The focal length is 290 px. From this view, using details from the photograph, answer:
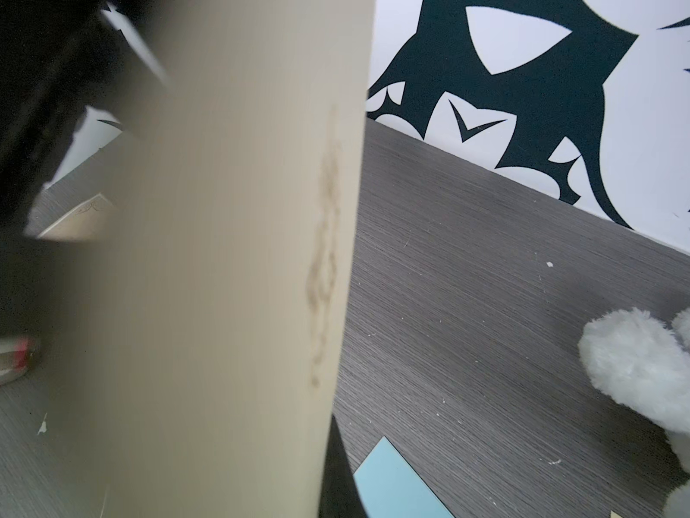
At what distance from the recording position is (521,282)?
1.246ft

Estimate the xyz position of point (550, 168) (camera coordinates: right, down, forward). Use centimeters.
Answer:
(29.7, -12.2, 44.6)

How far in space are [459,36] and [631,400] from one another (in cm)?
41.7

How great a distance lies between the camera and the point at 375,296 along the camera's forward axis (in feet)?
1.205

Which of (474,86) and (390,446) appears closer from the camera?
(390,446)

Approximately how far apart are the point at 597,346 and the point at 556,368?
3.05 inches

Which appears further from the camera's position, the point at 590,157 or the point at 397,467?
the point at 590,157

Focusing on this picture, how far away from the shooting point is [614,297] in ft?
1.218

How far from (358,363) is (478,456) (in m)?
0.139

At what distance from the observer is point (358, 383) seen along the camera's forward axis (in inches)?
12.56

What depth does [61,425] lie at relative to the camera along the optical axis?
0.293 meters

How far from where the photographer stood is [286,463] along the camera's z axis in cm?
27.6

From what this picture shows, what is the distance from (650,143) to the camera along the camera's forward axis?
1.219 ft

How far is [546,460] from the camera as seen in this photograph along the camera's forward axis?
290 millimetres

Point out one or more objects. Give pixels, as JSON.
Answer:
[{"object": "envelope", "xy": [238, 268]}]

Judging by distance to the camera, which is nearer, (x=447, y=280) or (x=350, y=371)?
(x=350, y=371)

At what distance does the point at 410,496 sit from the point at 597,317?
0.284 m

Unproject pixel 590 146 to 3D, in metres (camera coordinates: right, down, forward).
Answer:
(0.317, -0.137, 0.404)
